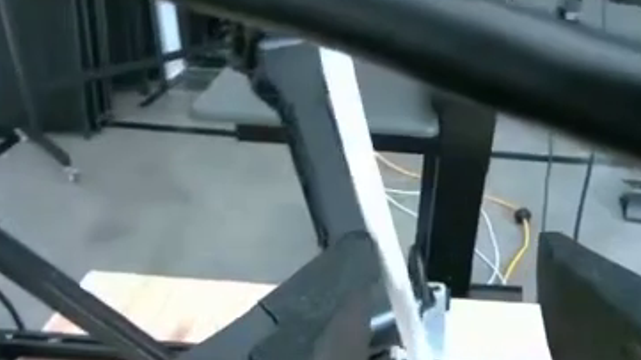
In the comparison between the spot at pixel (558, 258) and the spot at pixel (91, 162), the closer to the camera is the spot at pixel (558, 258).
The camera is separated from the spot at pixel (43, 217) by 2.21 m.
Between the spot at pixel (71, 162) and the spot at pixel (437, 176), the lens is nearest to the spot at pixel (437, 176).
Between the spot at pixel (84, 140) and the spot at pixel (324, 277), the object deeper in the scene is the spot at pixel (84, 140).
